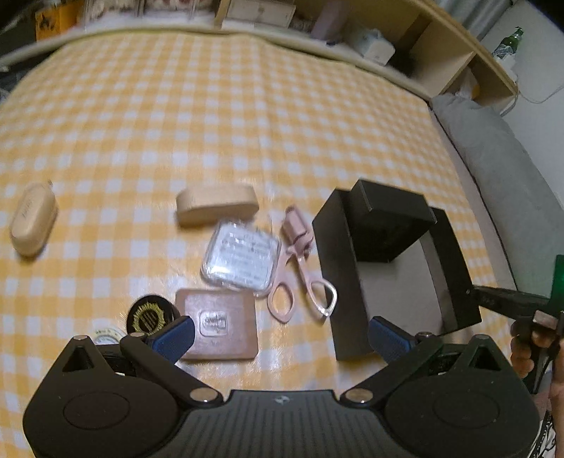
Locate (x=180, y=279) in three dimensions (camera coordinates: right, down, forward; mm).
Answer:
(-98, 21, 238)

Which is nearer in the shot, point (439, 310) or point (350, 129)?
point (439, 310)

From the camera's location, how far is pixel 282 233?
0.994ft

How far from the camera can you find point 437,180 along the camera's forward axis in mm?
479

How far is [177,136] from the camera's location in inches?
11.61

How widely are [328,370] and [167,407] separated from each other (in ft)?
0.748

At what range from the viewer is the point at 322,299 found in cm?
28.6

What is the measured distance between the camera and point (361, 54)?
22.34 inches

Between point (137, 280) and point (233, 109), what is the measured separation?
0.282 m

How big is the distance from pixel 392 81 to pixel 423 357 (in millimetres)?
798

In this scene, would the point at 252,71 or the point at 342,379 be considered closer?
the point at 342,379

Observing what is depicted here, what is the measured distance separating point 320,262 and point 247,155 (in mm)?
168

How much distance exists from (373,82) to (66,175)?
667 mm

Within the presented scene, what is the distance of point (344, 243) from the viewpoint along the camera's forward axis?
0.840 ft

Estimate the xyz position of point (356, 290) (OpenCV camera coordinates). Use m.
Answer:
(0.068, 0.030, 0.234)

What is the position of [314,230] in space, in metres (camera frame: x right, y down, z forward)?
(0.039, -0.033, 0.320)

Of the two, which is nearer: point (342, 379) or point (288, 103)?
point (342, 379)

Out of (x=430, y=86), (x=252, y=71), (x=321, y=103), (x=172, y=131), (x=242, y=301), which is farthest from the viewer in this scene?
(x=430, y=86)

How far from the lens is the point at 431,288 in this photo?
13.75 inches

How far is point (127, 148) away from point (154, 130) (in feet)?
0.147

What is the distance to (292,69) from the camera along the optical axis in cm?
43.8

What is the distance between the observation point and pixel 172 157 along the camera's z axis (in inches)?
11.12

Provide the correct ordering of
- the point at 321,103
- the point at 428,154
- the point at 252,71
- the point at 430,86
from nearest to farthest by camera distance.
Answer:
the point at 252,71 → the point at 321,103 → the point at 428,154 → the point at 430,86
